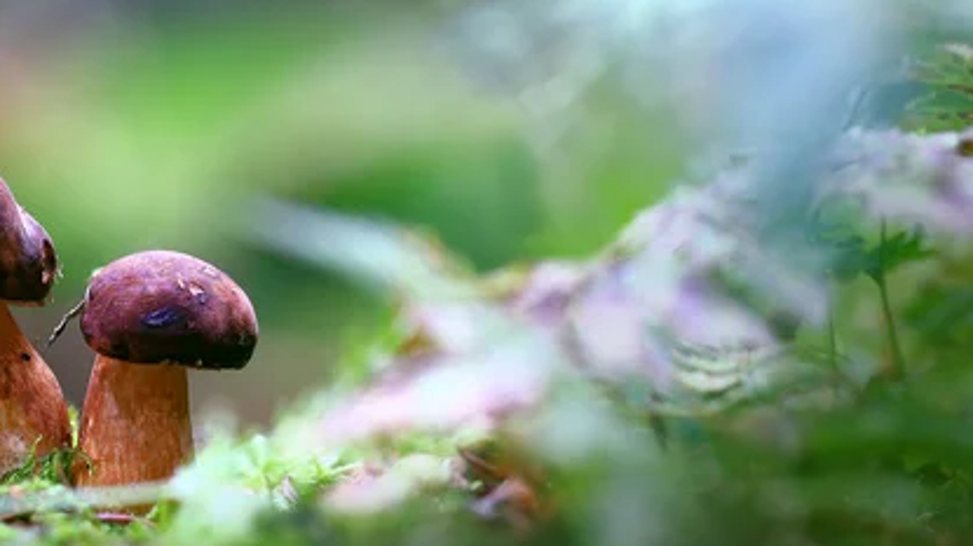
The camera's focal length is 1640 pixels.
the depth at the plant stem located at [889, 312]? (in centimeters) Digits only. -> 39.2
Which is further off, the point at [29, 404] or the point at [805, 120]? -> point at [29, 404]
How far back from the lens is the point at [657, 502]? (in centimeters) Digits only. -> 26.0
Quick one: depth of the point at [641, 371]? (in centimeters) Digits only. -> 34.1
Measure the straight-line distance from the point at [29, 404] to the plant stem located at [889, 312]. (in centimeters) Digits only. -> 22.4
